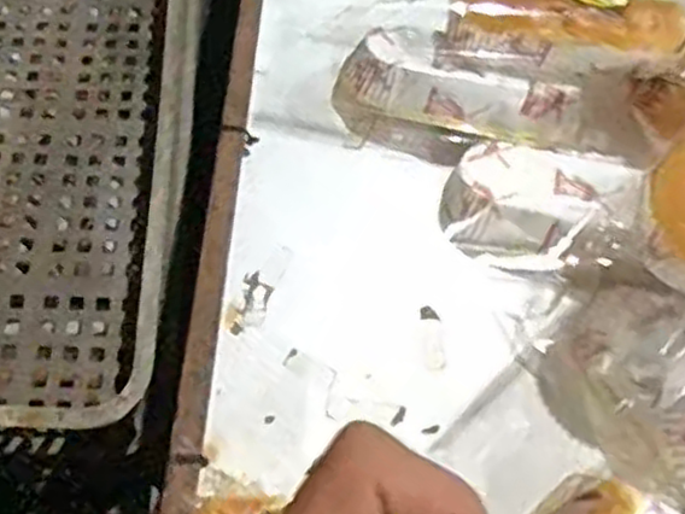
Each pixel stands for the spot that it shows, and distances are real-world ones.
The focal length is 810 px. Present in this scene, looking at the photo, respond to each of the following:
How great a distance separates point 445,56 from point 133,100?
0.357 meters

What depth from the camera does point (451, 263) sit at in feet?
1.706

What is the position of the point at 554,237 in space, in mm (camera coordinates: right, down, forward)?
(119, -14, 501)

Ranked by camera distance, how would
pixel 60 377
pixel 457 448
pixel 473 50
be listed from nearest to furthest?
1. pixel 457 448
2. pixel 473 50
3. pixel 60 377

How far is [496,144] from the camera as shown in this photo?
526 mm

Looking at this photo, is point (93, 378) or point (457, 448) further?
point (93, 378)

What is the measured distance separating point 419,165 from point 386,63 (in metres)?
0.072

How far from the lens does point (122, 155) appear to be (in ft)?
2.402

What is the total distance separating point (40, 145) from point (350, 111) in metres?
0.340

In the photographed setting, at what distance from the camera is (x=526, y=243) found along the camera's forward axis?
0.505m

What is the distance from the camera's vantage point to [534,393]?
1.611 feet

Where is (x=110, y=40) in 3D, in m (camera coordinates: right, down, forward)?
(-0.236, -0.221, 0.785)

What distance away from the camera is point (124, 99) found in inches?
29.69

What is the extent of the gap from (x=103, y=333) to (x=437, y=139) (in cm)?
32.2

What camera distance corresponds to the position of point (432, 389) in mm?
485

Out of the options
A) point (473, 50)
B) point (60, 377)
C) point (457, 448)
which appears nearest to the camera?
point (457, 448)

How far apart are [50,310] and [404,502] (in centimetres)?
55.2

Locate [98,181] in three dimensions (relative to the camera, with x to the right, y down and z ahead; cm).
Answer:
(-22.6, -6.9, 72.2)

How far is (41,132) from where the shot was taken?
73.2 centimetres

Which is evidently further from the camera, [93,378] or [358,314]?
[93,378]

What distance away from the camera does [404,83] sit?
52.5cm

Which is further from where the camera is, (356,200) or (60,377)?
(60,377)

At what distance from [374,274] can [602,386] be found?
5.39 inches
